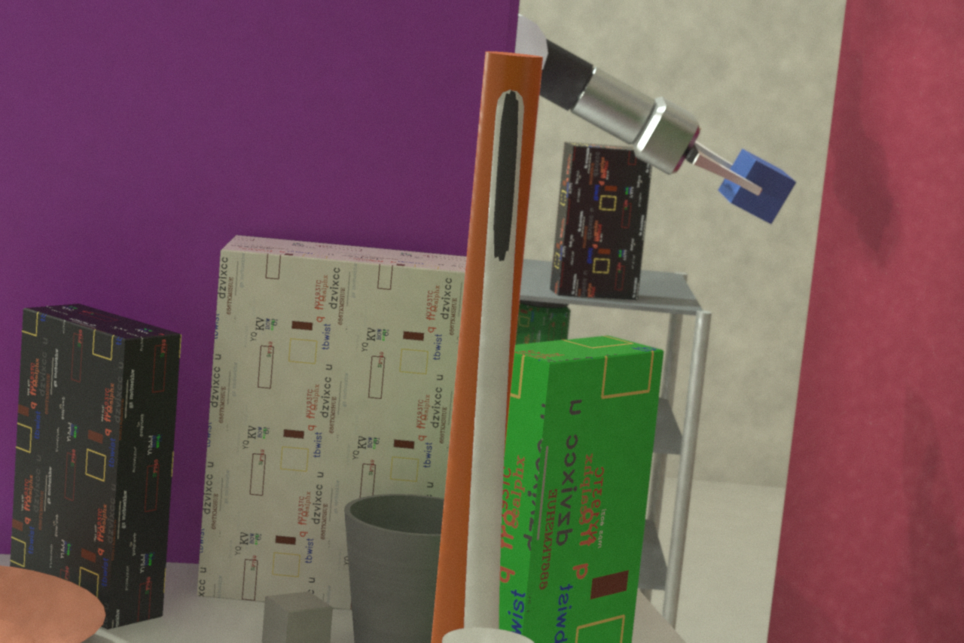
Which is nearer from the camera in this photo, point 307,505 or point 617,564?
point 617,564

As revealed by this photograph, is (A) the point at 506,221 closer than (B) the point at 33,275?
Yes

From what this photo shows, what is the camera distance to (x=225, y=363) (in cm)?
110.8

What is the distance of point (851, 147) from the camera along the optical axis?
1819 millimetres

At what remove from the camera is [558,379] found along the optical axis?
97.1 cm

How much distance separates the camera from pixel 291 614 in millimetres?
1042

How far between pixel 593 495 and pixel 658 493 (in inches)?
59.63

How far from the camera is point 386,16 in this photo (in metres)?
1.143

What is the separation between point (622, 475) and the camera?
102.2 cm

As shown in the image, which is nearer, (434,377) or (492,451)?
(492,451)

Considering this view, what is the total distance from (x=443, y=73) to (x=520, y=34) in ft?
1.717

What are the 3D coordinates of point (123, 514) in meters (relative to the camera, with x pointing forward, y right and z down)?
(1.058, -0.192, 0.104)

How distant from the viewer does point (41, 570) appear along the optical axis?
1.101 metres

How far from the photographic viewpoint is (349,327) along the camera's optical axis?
3.620ft

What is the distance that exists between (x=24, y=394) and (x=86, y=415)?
0.057m

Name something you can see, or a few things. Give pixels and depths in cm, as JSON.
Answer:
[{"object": "cup", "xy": [393, 566], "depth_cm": 103.5}]

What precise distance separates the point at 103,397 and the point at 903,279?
861mm

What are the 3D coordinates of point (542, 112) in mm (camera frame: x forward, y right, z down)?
(4546, 140, -482)
